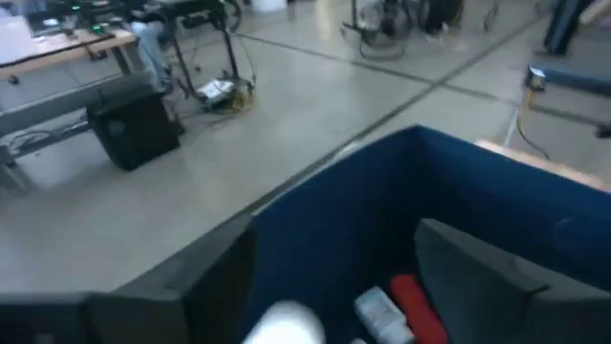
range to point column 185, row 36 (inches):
160.9
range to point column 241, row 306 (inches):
3.6
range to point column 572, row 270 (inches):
13.2
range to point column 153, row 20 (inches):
116.4
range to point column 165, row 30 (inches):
123.3
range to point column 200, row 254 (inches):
2.9
